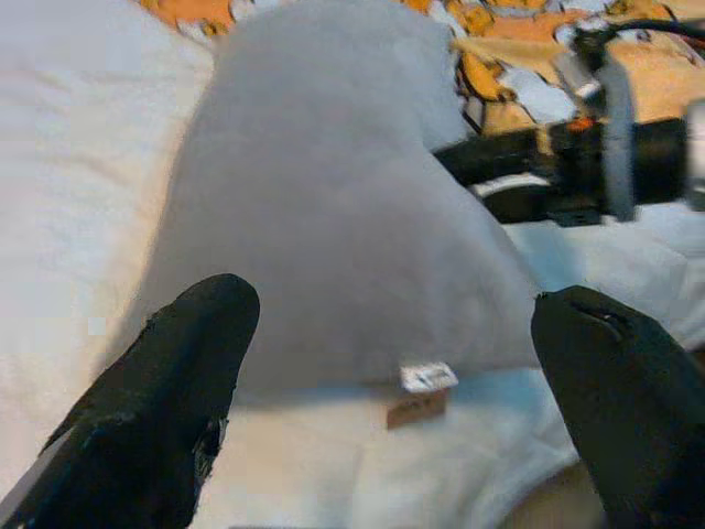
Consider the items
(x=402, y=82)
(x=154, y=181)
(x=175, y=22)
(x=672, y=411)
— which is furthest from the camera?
(x=175, y=22)

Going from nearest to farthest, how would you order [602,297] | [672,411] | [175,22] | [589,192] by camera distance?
[672,411] → [602,297] → [589,192] → [175,22]

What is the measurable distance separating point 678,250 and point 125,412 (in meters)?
0.500

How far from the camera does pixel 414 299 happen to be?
0.241 m

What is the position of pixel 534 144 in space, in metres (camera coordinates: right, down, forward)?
(0.098, -0.066, 0.247)

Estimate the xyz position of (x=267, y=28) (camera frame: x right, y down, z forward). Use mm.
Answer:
(-71, -186, 350)

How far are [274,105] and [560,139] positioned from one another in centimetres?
17.0

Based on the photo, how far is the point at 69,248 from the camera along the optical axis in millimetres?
387

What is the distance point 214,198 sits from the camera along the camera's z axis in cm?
25.3

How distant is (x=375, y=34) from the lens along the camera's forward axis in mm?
352

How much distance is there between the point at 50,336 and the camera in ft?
1.077

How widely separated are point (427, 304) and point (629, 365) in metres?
0.173

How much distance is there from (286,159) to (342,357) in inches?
4.64

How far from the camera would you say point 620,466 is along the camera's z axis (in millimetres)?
69

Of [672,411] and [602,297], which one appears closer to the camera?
[672,411]

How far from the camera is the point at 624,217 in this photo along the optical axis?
0.799 ft

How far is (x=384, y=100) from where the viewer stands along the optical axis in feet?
0.977

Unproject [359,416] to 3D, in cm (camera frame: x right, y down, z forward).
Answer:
(0.1, 10.1, 29.9)

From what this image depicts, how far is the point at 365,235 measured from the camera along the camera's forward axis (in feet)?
0.788

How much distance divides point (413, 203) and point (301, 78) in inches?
4.98

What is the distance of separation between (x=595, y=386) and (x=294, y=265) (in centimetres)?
18.0

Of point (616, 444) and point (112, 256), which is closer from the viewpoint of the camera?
point (616, 444)

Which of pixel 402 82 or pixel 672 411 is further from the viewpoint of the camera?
pixel 402 82
